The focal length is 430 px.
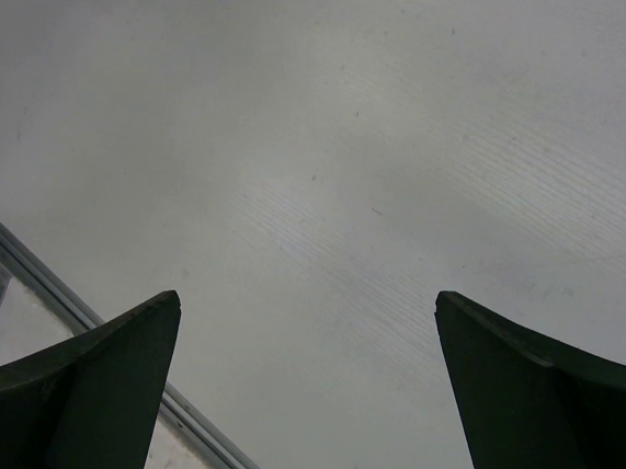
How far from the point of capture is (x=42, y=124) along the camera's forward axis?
0.51m

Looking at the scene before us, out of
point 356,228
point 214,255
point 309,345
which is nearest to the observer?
point 356,228

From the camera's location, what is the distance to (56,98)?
49.5 cm

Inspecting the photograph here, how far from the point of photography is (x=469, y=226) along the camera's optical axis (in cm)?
32.6

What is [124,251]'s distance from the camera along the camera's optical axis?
467 millimetres

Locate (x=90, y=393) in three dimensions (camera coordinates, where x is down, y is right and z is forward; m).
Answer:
(0.034, -0.047, 0.090)

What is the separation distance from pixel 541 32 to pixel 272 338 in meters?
0.33

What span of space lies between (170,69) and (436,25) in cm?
25.8

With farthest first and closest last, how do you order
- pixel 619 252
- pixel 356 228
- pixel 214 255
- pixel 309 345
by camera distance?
pixel 214 255 > pixel 309 345 > pixel 356 228 > pixel 619 252

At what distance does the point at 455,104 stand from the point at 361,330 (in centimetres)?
19.6

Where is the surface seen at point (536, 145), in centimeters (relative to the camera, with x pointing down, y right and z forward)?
(-6.4, 15.9, 30.5)

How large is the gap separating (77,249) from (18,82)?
0.22 meters

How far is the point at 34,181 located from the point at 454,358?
0.56 m

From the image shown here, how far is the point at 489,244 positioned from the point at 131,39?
404 millimetres

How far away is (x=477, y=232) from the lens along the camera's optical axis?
32.4 centimetres

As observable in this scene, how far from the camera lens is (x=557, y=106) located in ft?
0.98

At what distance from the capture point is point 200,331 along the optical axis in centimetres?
43.3

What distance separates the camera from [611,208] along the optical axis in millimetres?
290

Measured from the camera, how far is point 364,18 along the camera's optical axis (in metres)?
0.35

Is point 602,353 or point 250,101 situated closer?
point 602,353

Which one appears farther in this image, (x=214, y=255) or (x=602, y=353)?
(x=214, y=255)

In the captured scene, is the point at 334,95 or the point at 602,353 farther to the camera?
the point at 334,95

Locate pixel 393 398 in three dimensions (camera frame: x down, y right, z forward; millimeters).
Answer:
(136, 67, 358)
